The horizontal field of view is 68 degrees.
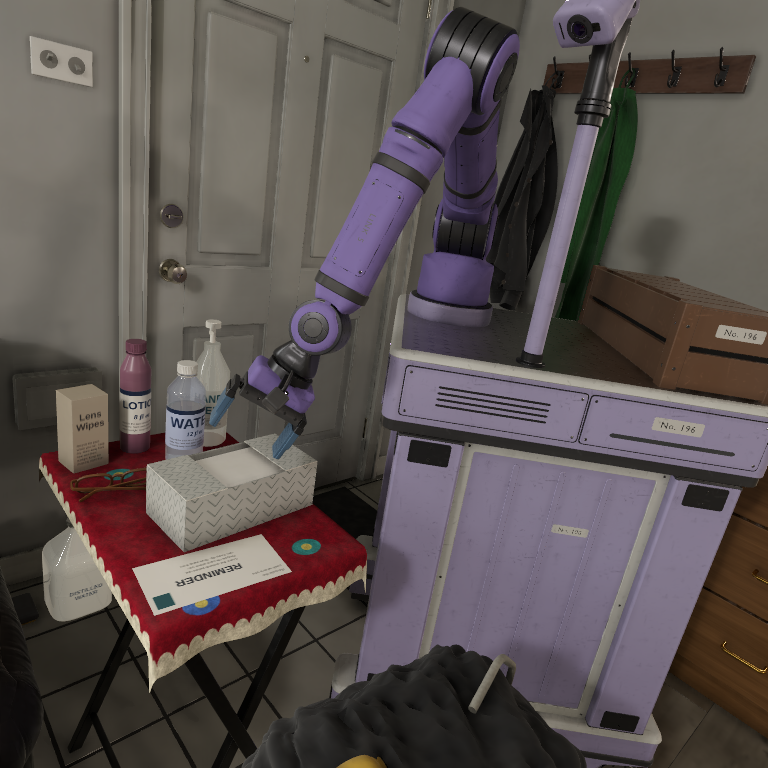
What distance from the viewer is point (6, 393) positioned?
56.39 inches

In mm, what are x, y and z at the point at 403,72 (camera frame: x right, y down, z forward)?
(66, -1050, 1916)

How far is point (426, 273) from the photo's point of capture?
122.5 cm

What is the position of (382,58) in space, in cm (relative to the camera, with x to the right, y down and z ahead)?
(-0.5, -106.5, 185.9)

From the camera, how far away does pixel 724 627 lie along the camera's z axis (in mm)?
1521

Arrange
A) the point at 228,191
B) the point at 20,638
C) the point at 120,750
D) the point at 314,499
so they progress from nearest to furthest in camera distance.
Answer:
the point at 20,638 → the point at 120,750 → the point at 228,191 → the point at 314,499

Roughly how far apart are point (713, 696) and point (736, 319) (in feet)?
3.981

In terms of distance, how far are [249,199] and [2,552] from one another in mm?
1212

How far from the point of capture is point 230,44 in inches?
59.86

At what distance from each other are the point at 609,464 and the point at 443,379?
1.108ft

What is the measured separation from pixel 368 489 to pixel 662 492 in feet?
4.908

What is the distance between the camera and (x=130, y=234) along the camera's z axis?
1485mm

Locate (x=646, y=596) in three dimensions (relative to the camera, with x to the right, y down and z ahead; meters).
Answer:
(0.504, 0.408, 1.090)

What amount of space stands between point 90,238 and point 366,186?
1003mm

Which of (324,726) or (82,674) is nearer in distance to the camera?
(324,726)

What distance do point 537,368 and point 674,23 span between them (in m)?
1.527

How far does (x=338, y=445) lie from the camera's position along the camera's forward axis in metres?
2.326

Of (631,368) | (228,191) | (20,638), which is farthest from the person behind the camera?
(228,191)

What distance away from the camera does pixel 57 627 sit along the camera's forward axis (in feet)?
4.874

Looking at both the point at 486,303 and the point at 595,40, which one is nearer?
the point at 595,40

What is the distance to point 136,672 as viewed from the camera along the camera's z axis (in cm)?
139.3

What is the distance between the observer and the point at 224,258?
5.674ft

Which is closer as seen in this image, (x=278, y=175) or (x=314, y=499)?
(x=278, y=175)
